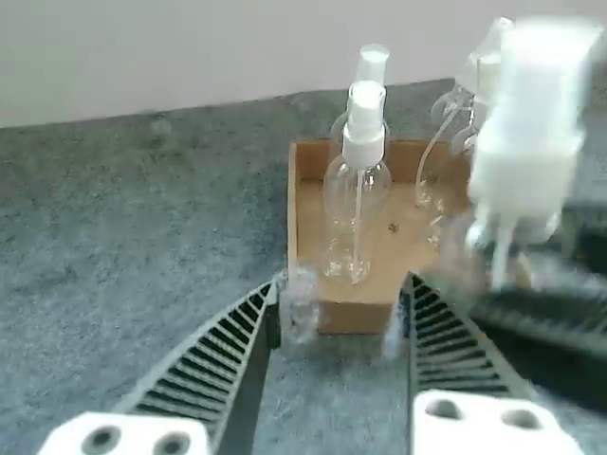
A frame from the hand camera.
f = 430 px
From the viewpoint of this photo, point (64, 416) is 24.2 centimeters away.
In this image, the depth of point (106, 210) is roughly 35.0 centimeters.
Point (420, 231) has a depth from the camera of 33.9 centimeters.
